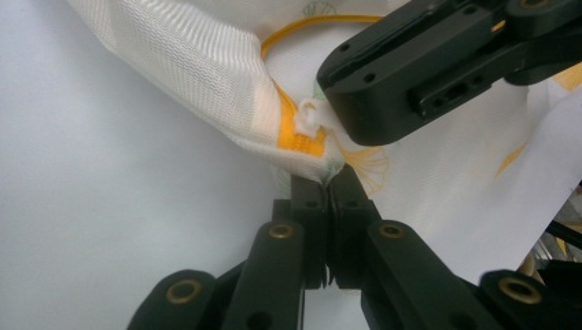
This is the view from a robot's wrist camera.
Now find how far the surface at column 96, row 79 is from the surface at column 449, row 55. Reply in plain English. The estimated distance from the surface at column 96, row 79 to the surface at column 449, row 55 is 13.5 centimetres.
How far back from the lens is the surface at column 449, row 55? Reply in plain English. The image puts the surface at column 449, row 55 at a depth of 9.6 centimetres.
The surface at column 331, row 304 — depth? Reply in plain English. From the viewpoint of this photo, the surface at column 331, row 304 is 14.5 centimetres away.
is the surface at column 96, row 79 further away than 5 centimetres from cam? Yes.
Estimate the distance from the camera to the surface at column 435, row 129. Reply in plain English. From the lens, the surface at column 435, row 129 is about 18.8 centimetres away.
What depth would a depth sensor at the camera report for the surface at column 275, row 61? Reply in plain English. Measured from the camera, the surface at column 275, row 61 is 15.4 centimetres away.
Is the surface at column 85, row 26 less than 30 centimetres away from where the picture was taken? Yes.
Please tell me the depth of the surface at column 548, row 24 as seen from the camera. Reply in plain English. The distance from the camera to the surface at column 548, row 24 is 8.8 centimetres.
